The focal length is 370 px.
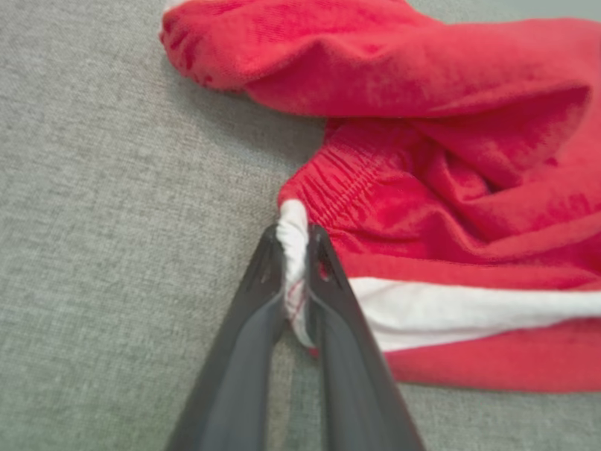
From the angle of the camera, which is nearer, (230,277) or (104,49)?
(230,277)

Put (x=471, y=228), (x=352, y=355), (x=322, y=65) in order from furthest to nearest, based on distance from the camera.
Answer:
(x=471, y=228), (x=322, y=65), (x=352, y=355)

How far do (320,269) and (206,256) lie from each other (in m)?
0.03

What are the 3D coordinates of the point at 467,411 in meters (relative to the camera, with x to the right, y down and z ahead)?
(0.044, 0.049, 0.098)

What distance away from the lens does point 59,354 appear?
2.90 inches

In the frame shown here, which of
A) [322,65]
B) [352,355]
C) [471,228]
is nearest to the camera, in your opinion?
[352,355]

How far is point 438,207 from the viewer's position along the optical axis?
0.11 meters

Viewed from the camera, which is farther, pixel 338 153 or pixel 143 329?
pixel 338 153

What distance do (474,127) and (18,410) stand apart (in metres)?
0.13

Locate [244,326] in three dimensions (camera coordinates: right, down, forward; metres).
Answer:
(-0.010, 0.019, 0.068)

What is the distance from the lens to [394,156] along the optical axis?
0.11 m

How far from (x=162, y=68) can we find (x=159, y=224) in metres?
0.06

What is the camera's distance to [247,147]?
0.11 m

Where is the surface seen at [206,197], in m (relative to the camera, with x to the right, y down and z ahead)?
(-0.026, -0.008, 0.100)

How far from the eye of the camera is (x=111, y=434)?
7.1 cm

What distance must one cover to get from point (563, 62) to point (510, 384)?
0.277 ft

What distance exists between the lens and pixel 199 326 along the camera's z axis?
0.279ft

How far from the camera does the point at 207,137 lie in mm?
110

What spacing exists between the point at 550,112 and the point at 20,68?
0.492 feet

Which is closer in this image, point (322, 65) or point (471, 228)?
point (322, 65)

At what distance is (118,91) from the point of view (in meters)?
0.11

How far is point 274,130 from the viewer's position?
12.0 centimetres

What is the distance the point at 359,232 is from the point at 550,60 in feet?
0.21
